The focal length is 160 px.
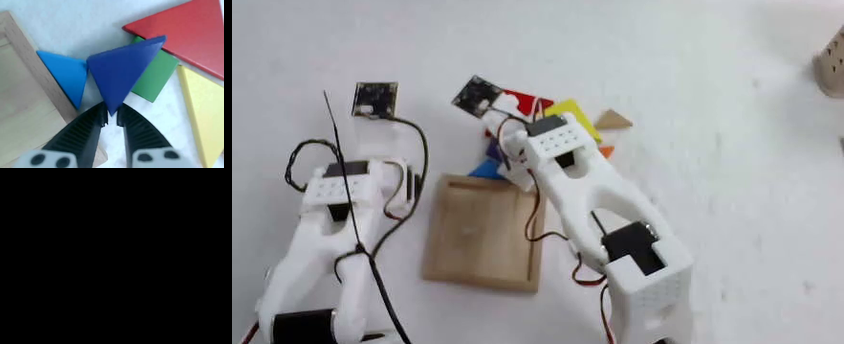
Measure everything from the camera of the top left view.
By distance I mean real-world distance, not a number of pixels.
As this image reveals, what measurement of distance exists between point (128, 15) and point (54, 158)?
9.5cm

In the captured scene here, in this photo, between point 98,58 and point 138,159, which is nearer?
point 138,159

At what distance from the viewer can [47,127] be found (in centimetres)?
11.6

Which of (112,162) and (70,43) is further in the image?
(112,162)

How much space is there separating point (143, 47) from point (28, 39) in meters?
0.072

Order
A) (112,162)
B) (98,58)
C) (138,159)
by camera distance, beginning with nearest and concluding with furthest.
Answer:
(138,159), (98,58), (112,162)

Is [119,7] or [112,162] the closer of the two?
[119,7]

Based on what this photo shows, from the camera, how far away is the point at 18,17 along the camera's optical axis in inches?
3.91

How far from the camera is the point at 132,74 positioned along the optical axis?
97 mm

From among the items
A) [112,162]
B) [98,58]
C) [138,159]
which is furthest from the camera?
[112,162]

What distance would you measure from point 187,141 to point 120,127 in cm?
5.9

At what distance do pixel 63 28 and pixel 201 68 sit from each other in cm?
10.2

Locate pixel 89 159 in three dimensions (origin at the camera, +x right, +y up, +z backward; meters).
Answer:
(-0.015, -0.044, -0.093)

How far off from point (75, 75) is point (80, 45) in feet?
0.067

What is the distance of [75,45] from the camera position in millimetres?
107

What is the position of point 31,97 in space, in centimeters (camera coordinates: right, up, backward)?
(-5.9, -0.9, -11.0)

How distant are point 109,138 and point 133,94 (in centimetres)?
4.0

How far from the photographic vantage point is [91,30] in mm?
106

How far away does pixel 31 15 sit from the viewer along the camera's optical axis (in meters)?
0.100

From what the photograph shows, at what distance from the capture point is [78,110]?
11.9 cm

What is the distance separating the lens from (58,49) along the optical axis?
106mm

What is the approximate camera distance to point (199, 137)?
0.128m

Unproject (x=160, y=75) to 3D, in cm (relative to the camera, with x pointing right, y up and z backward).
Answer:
(3.2, 0.6, -11.2)
